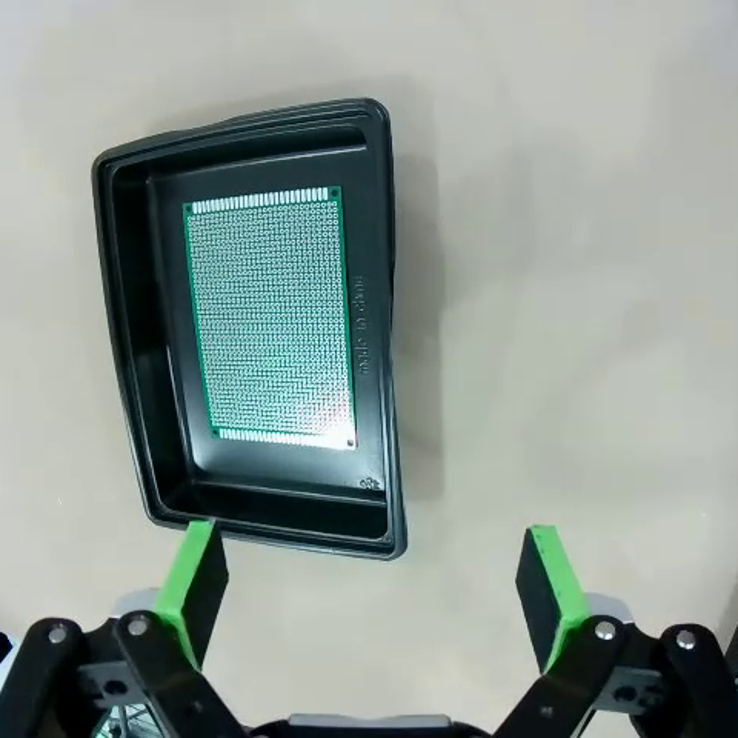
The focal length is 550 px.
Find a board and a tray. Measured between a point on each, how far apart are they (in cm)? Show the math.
Board: at (274, 315), depth ≈ 24.9 cm
Tray: at (126, 386), depth ≈ 24.9 cm
Gap across the image ≈ 8.0 cm
Depth gap = 24.9 - 24.9 = 0.0 cm
Total distance = √(gap across the image² + depth gap²) = √(8.0² + 0.0²) = 8.0 cm
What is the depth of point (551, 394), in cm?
22.5
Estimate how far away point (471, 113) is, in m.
0.200
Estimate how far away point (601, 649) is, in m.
0.085
